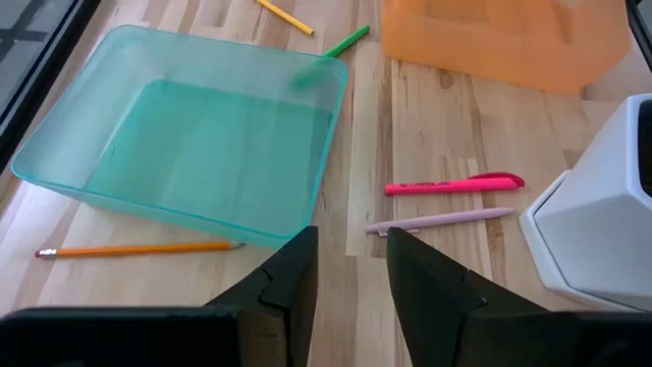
Operator: Of left or right, which half of the picture contains the orange pencil at [138, 248]?
Robot: left
Operator: After a horizontal mirror of the image, is the orange pencil at [138, 248] found to the left or right of the pink pen at [453, 184]?
Robot: right
Operator: In top-left-origin pixel coordinates, would checking whether the y of the pink pen at [453, 184] is below the y of the orange pencil at [138, 248] numerically return true?
Robot: yes
